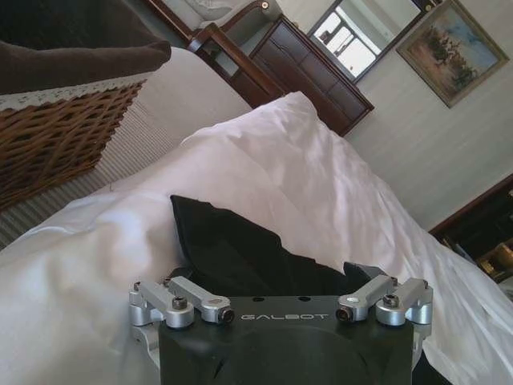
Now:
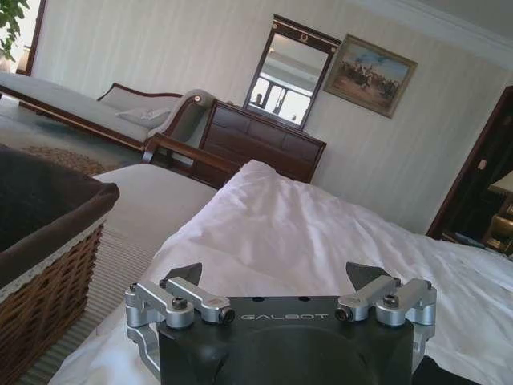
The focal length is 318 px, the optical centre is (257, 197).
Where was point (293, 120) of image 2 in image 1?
[350, 70]
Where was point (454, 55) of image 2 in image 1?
out of view
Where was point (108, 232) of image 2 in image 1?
[138, 102]
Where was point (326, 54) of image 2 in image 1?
[418, 11]
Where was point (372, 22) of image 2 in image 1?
out of view
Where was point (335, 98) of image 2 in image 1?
[404, 63]
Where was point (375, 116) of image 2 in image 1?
[435, 100]
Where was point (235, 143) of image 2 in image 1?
[283, 69]
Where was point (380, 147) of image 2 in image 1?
[424, 133]
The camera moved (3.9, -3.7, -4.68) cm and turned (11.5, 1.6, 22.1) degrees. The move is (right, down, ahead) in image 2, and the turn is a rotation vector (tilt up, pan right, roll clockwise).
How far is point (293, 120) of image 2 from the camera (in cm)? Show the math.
Match in image 1: (350, 70)
Lens distortion: small
With the camera's turn undone = (350, 70) rotated by (-11.5, -1.6, -22.1) degrees = (296, 117)
Parallax in x = 296 - 293 = 3 px, too small to triangulate
Depth: about 343.1 cm
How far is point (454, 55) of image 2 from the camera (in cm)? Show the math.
Match in image 1: out of view, so can't triangulate
Depth: about 323.8 cm
